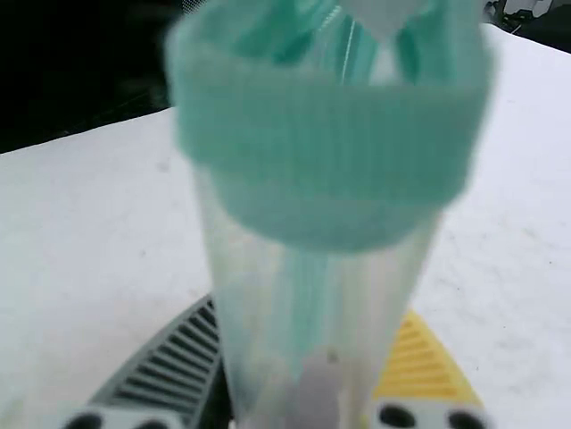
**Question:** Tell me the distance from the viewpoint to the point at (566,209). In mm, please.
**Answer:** 315 mm or so.

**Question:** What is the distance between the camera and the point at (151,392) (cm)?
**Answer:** I'd estimate 8.2 cm.

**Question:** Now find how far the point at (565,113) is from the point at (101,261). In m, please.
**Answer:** Estimated: 0.473 m.

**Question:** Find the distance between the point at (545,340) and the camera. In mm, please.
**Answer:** It's roughly 236 mm from the lens.

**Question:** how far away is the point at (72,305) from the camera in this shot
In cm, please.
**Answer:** It's about 28.7 cm away.

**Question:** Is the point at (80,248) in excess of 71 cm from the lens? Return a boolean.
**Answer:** false

